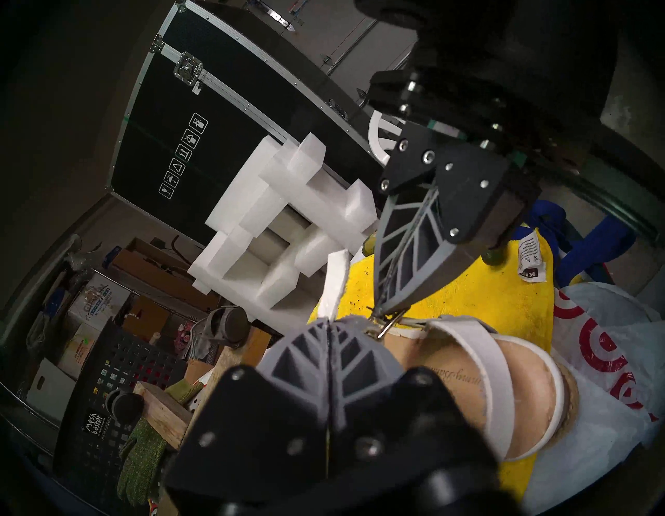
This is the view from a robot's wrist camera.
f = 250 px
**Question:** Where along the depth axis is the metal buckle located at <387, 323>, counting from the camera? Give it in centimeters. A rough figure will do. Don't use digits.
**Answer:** Thirteen centimetres.

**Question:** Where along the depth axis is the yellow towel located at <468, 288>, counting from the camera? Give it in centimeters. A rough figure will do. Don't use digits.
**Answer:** Twenty-four centimetres.

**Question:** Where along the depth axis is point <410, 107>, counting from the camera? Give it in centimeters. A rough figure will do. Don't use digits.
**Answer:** Eight centimetres.

